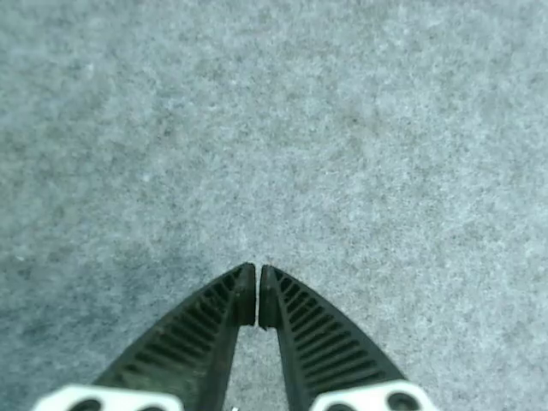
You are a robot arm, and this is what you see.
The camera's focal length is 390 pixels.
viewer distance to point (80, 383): 14.0 cm
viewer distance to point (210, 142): 17.1 cm
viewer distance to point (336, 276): 16.7 cm
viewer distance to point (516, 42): 22.1 cm
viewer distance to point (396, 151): 18.8 cm
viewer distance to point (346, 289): 16.7 cm
